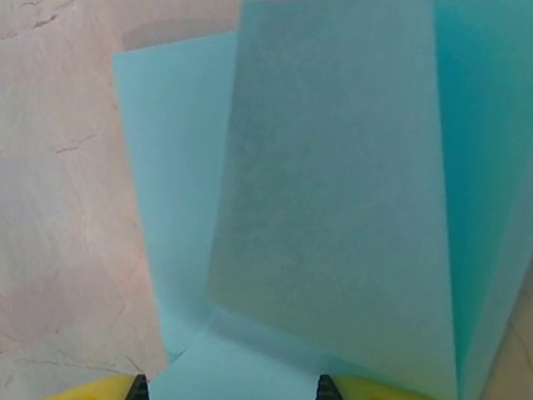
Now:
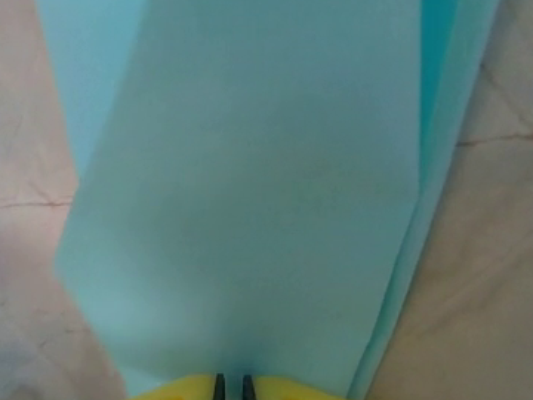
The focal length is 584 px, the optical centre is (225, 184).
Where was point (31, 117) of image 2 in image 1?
[133, 307]
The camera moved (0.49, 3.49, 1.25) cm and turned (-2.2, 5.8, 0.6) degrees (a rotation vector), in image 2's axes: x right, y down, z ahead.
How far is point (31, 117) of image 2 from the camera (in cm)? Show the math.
Match in image 1: (133, 307)
Lens distortion: small
Without the rotation = (133, 307) rotated by (2.2, -5.8, -0.6) degrees = (73, 287)
Shift in y = 287 - 117 = 170 px
Pixels from centre = 287 - 184 = 103 px
Depth = (focal length * move down - pixels from centre * move ahead) / shift = (584 * 3.49 - 103 * 1.25) / 170 = (2038.16 - 128.75) / 170 = 1909.41 / 170 = 11.2 cm
